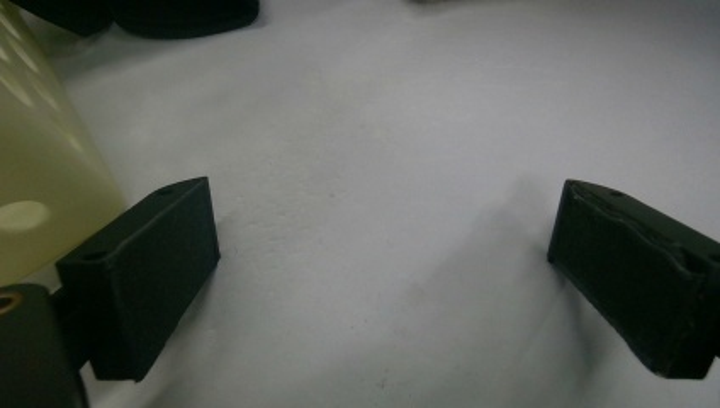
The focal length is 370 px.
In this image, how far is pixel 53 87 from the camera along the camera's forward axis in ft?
0.351

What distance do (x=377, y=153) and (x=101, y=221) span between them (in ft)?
0.251

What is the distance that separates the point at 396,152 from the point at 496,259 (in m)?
0.042

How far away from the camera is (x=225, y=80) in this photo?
0.401ft

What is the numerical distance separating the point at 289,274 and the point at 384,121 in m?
0.056

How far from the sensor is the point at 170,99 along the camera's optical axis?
119mm

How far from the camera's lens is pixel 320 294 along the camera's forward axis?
0.095 meters

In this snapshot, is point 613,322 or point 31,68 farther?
point 31,68

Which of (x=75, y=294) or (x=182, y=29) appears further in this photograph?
(x=182, y=29)

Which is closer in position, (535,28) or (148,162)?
(148,162)

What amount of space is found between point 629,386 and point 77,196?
0.452 ft

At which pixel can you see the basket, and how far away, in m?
(43,162), 0.074 m

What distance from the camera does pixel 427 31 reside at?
5.29 inches

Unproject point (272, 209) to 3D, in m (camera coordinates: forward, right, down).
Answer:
(0.104, -0.025, 0.002)

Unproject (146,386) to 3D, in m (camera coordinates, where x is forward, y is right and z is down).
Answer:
(0.085, -0.050, 0.043)

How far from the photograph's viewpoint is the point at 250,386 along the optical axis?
3.38 inches

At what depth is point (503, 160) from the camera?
0.369 feet

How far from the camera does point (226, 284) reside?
0.313 feet
